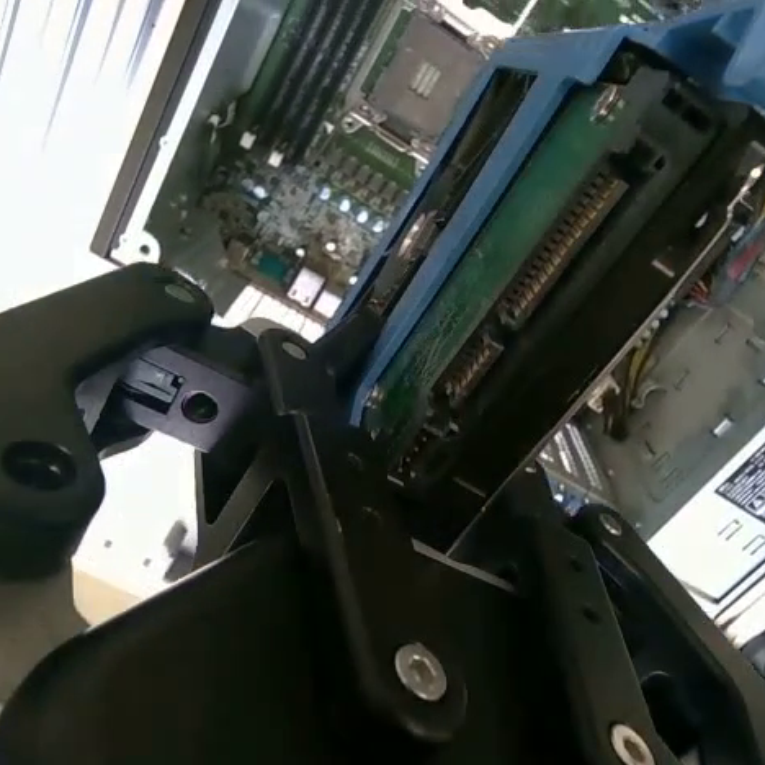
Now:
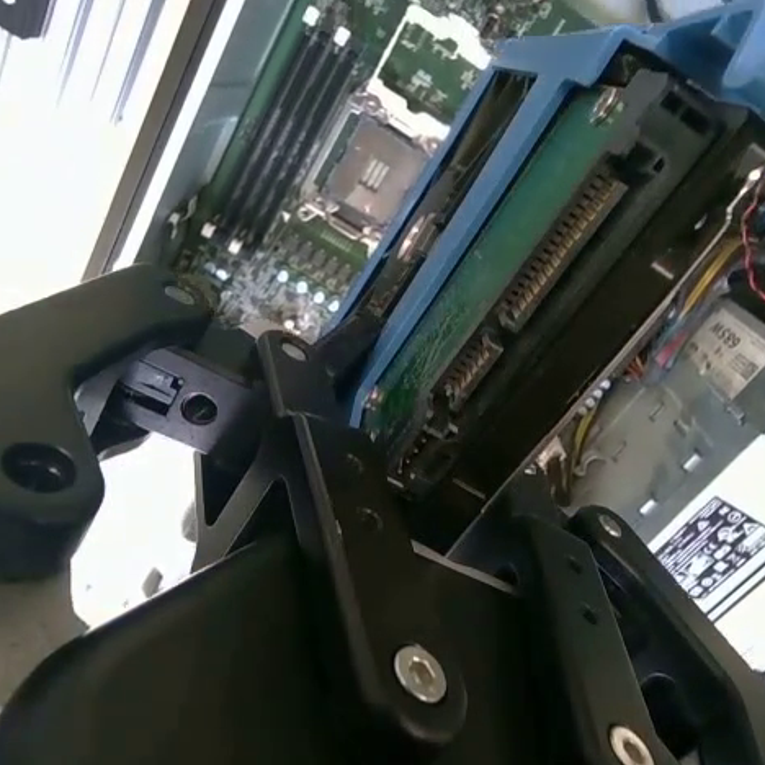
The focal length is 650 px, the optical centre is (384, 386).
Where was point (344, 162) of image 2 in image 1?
[393, 66]
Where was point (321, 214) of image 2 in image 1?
[367, 125]
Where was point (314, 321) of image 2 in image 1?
[356, 244]
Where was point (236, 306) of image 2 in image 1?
[273, 229]
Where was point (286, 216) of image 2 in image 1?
[330, 127]
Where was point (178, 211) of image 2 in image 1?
[218, 114]
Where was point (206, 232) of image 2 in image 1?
[245, 143]
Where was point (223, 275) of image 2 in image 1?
[261, 193]
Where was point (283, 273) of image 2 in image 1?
[325, 191]
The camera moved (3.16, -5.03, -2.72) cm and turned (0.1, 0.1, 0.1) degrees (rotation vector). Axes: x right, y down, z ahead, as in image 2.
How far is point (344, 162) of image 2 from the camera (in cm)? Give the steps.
Same point in image 1: (393, 66)
Lens distortion: small
Without the rotation = (393, 66) rotated by (-0.1, -0.1, -0.1) degrees = (391, 67)
Shift in y = 67 - 162 = -95 px
Pixels from centre = 67 - 386 = -319 px
Depth = (focal length × move down - pixels from centre × move ahead) / shift = (650 × (-5.03) - (-319) × (-2.72)) / (-95) = (-3269.5 - 867.68) / (-95) = -4137.18 / (-95) = 43.5 cm
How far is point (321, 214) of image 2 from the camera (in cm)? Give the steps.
Same point in image 1: (367, 125)
Lens distortion: small
Without the rotation = (367, 125) rotated by (-0.1, -0.1, -0.1) degrees = (365, 126)
Shift in y = 126 - 214 = -88 px
Pixels from centre = 126 - 386 = -260 px
Depth = (focal length × move down - pixels from centre × move ahead) / shift = (650 × (-5.03) - (-260) × (-2.72)) / (-88) = (-3269.5 - 707.2) / (-88) = -3976.7 / (-88) = 45.2 cm
